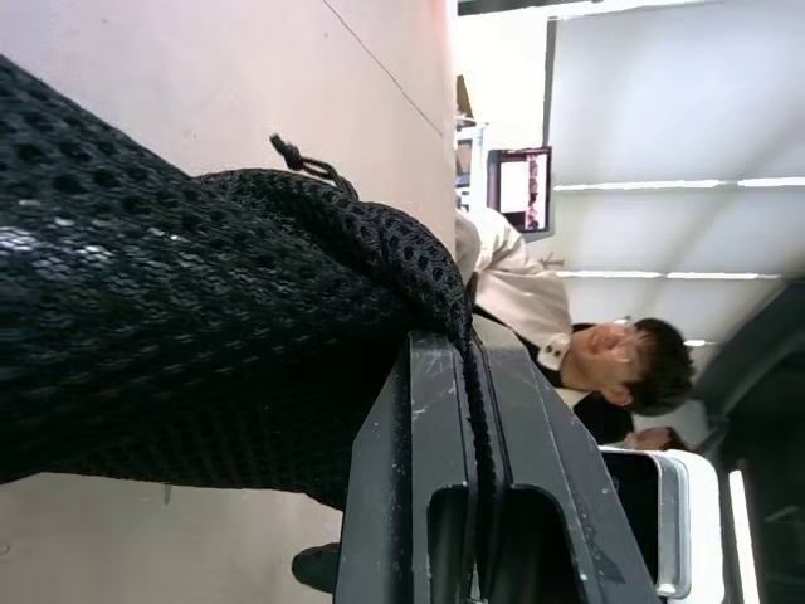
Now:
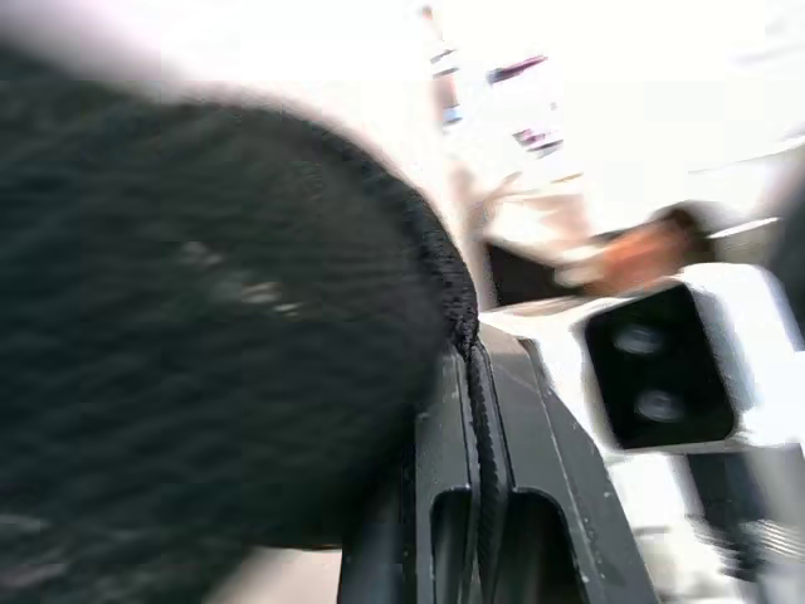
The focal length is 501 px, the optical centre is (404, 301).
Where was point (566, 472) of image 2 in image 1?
on the gripper
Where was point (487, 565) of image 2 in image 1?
on the gripper
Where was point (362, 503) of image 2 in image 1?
on the gripper
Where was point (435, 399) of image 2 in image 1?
on the gripper
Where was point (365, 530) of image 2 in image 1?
on the gripper
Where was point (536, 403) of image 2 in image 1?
on the gripper
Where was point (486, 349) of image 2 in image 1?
on the gripper
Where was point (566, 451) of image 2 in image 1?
on the gripper
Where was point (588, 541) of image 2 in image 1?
on the gripper
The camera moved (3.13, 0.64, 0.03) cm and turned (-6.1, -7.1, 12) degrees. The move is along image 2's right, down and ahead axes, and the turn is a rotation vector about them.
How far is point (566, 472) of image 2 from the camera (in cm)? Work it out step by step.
Match in image 1: it moves with the camera, so can't triangulate
Depth: about 6.3 cm
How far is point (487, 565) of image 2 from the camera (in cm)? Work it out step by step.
Match in image 1: it moves with the camera, so can't triangulate
Depth: about 6.4 cm
